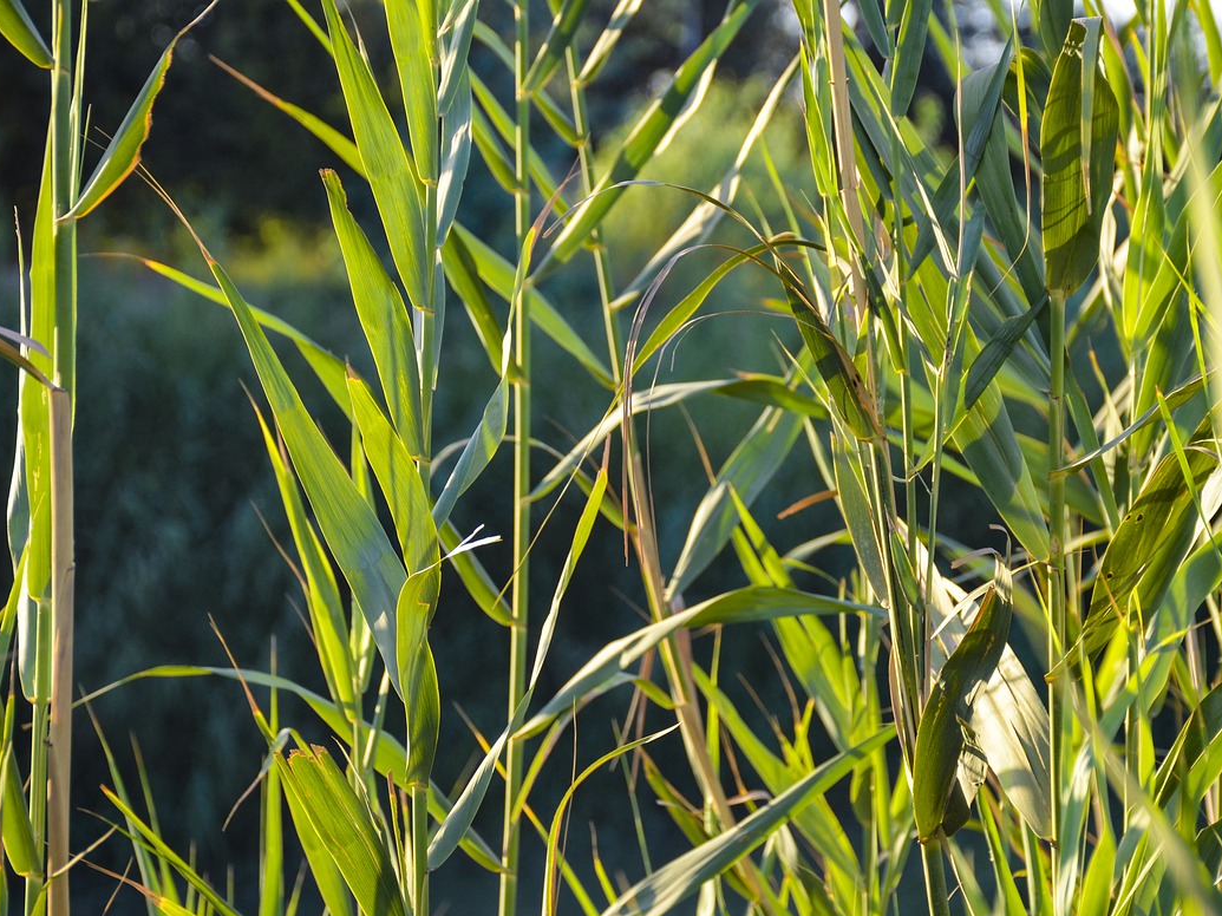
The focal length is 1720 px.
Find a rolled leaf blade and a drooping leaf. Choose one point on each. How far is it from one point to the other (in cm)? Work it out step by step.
Rolled leaf blade: pixel (1075, 163), depth ≈ 103.5 cm
Drooping leaf: pixel (328, 490), depth ≈ 102.1 cm
Offset across the image ≈ 48.7 cm
Depth offset = 103.5 - 102.1 = 1.4 cm
Straight-line distance = √(offset across the image² + depth offset²) = √(48.7² + 1.4²) = 48.7 cm
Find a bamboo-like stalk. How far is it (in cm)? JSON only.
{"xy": [1057, 583], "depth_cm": 108.5}
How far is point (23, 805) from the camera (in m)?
1.096
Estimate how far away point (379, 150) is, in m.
1.046
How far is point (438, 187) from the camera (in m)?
1.067
